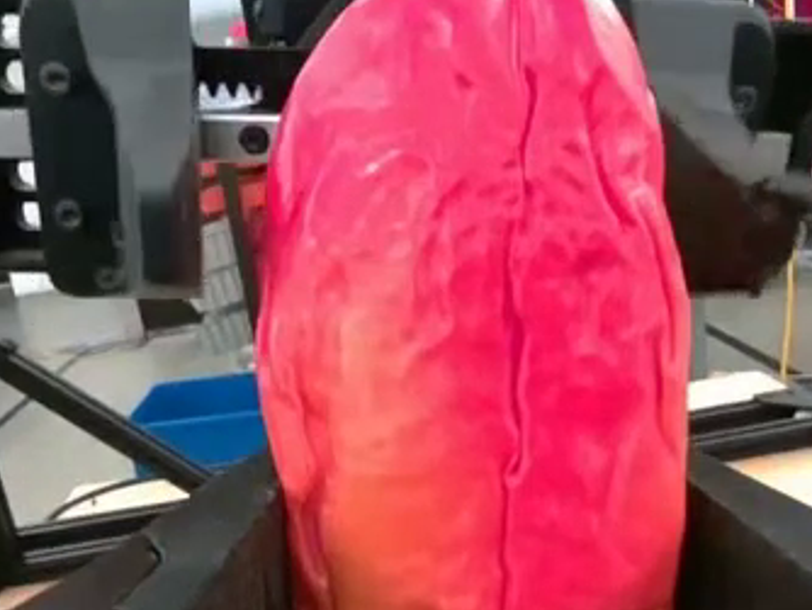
The distance from the fingertips to the elongated red-yellow fruit is 3.8 centimeters.
